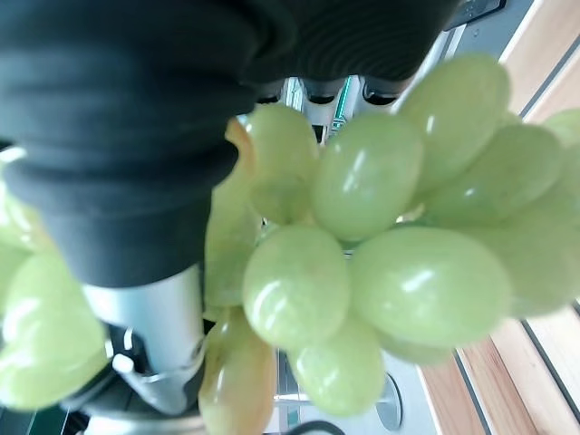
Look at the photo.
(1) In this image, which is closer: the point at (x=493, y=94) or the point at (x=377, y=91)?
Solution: the point at (x=493, y=94)
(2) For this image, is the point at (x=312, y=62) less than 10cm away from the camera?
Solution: yes
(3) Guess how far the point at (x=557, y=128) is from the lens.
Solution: 7.0cm
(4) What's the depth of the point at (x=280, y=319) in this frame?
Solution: 6.2cm
